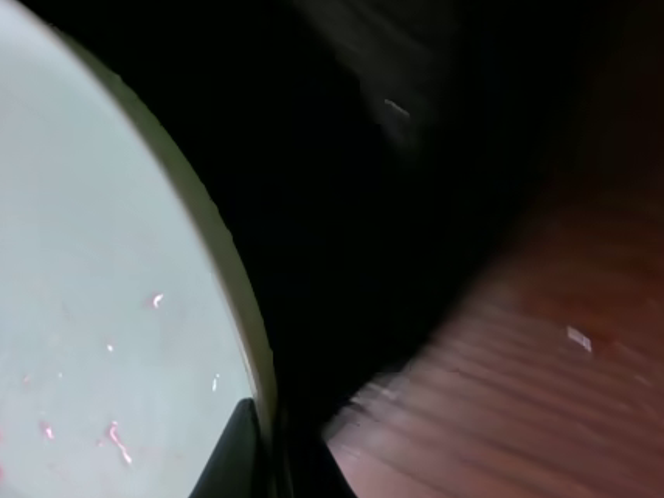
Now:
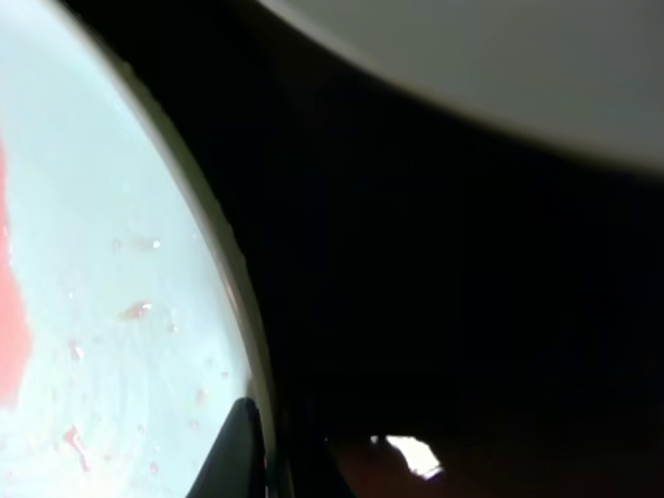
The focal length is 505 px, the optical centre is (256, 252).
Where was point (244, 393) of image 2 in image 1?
moved
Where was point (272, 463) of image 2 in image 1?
on the gripper
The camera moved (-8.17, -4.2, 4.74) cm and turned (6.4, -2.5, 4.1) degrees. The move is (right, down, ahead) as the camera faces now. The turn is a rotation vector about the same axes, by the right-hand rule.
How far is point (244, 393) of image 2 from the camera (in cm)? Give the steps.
Same point in image 1: it moved, so can't triangulate
Estimated depth: about 9.3 cm
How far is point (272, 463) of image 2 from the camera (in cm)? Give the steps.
Same point in image 1: it moves with the camera, so can't triangulate
Estimated depth: about 7.2 cm
